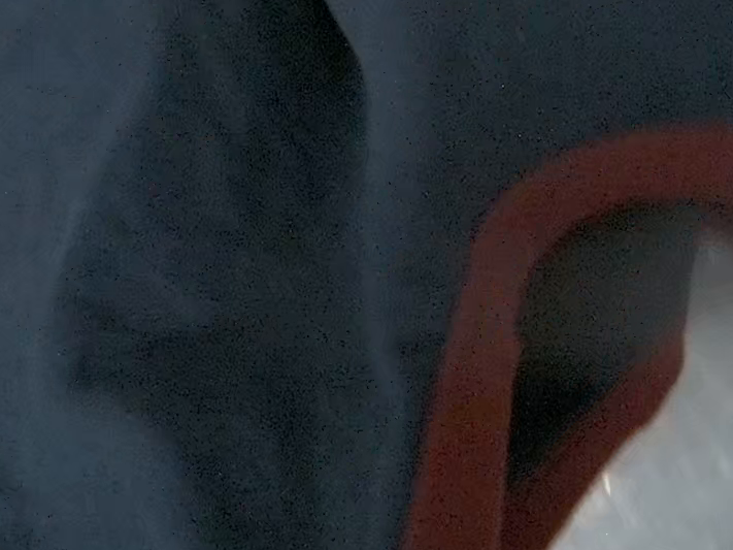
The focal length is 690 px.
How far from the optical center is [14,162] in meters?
0.247

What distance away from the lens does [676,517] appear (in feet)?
0.726

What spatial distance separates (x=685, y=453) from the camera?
0.733 ft

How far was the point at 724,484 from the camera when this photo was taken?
0.219 metres
